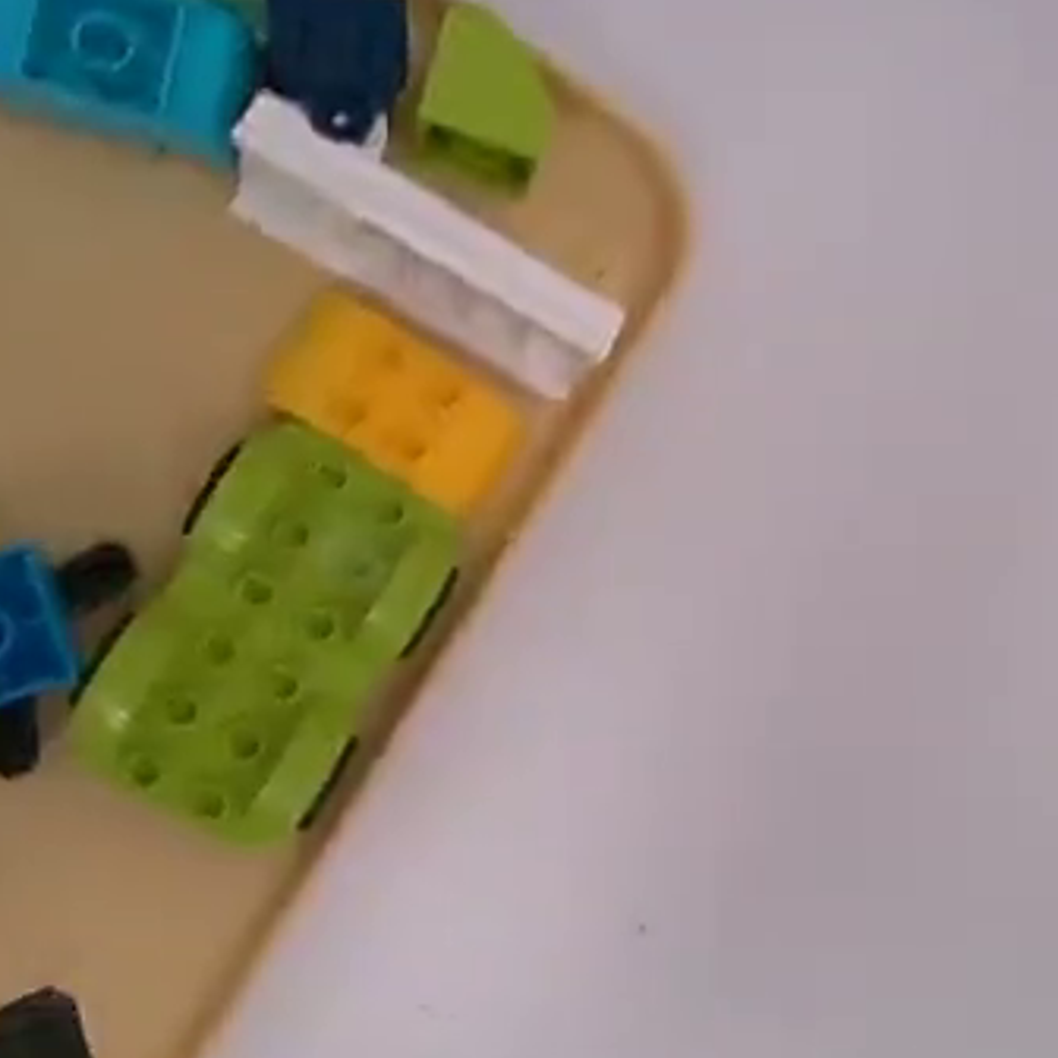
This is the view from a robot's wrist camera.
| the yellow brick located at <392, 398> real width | 0.033 m |
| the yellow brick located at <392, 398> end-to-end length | 0.064 m |
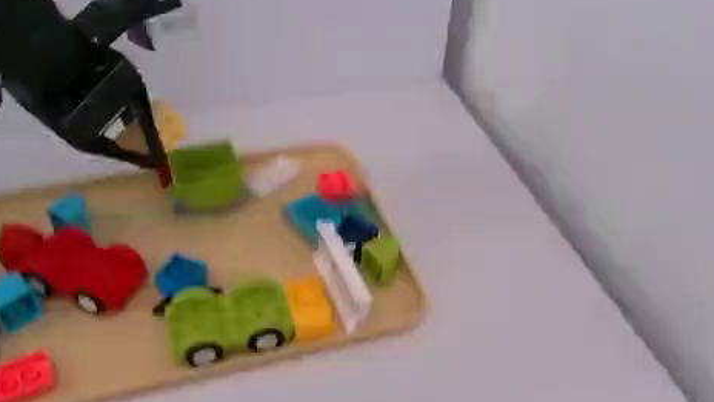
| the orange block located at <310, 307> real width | 0.035 m |
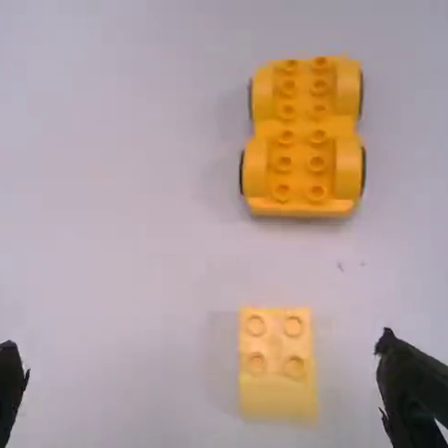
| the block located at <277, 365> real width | 0.032 m |
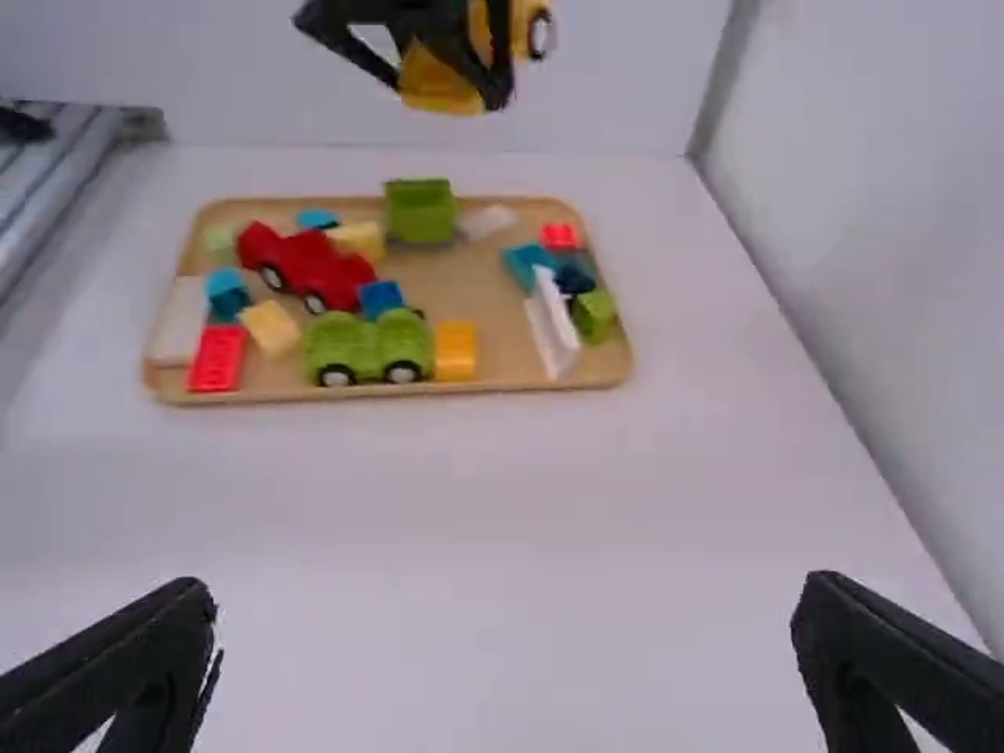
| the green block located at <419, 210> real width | 0.064 m |
